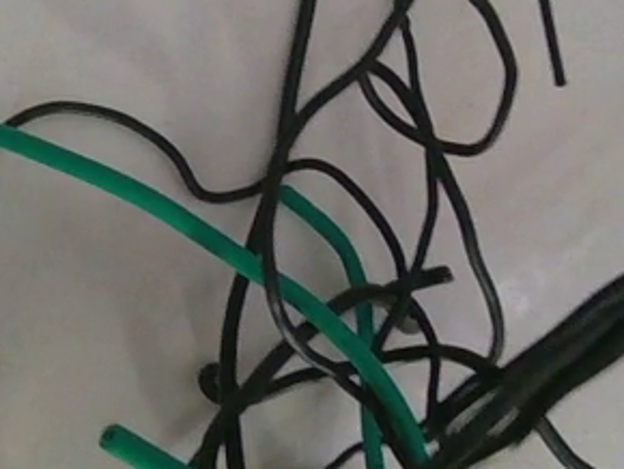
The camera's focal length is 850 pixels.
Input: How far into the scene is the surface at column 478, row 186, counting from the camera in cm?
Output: 15.7 centimetres.
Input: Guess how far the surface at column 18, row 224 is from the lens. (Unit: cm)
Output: 13.1 centimetres.
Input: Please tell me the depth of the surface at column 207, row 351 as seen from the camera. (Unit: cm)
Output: 14.2 centimetres.
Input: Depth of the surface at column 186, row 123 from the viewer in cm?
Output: 13.9 centimetres.
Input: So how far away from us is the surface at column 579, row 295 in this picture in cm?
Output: 16.5 centimetres.
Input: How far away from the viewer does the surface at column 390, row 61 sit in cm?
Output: 14.9 centimetres.
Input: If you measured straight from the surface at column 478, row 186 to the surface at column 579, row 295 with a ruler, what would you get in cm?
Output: 3.1 centimetres.
